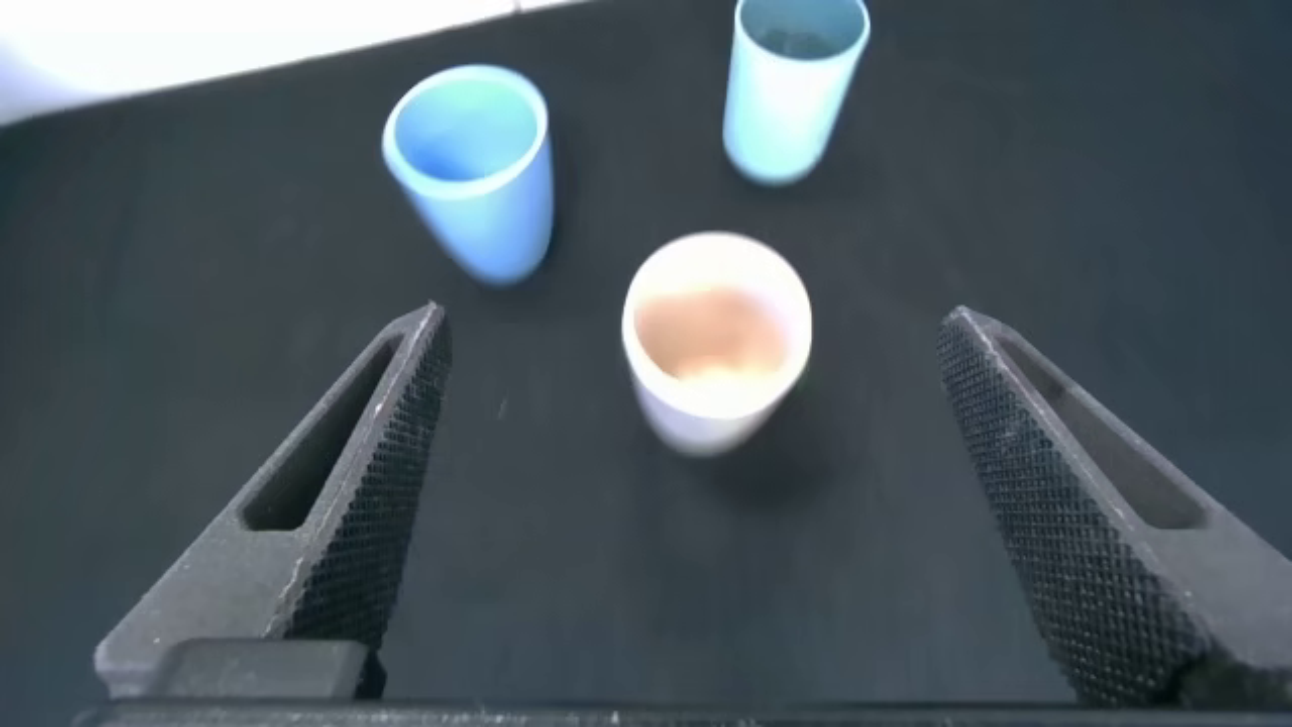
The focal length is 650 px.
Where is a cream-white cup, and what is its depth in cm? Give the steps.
Position in the image: (701, 417)
Endpoints: (628, 363), (810, 317)
Span in the image = √((810 − 628)² + (363 − 317)²) = 188 px
True span ≈ 8.0 cm
Depth = focal length × true span / span in the image = 650 × 8.0 / 188 = 27.7 cm
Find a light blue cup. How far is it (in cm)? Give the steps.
Position in the image: (465, 138)
Endpoints: (460, 68), (474, 275)
Span in the image = √((474 − 460)² + (275 − 68)²) = 207 px
True span ≈ 11.2 cm
Depth = focal length × true span / span in the image = 650 × 11.2 / 207 = 35.2 cm
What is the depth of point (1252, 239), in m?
0.40
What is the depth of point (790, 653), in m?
0.31
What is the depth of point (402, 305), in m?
0.40
